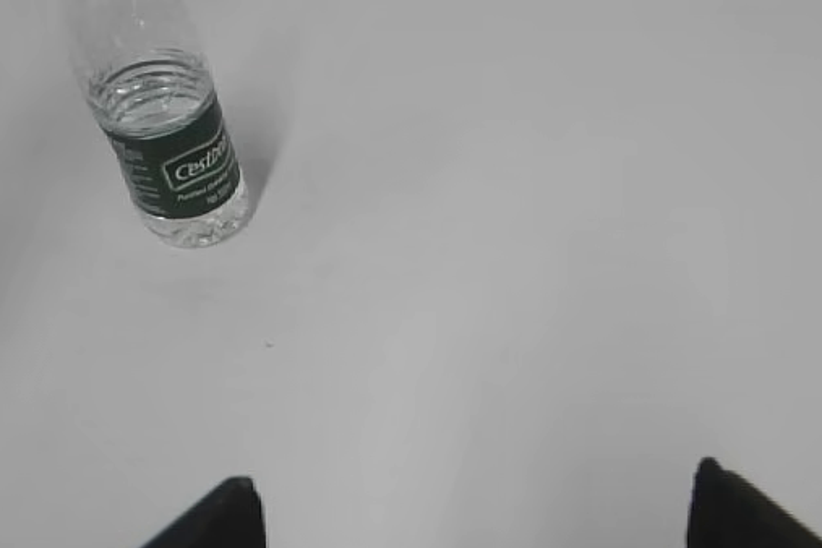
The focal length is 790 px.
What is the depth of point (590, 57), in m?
0.529
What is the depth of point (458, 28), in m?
0.547
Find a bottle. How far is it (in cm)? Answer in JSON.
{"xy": [171, 137], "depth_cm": 36.9}
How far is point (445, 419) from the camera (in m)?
0.371
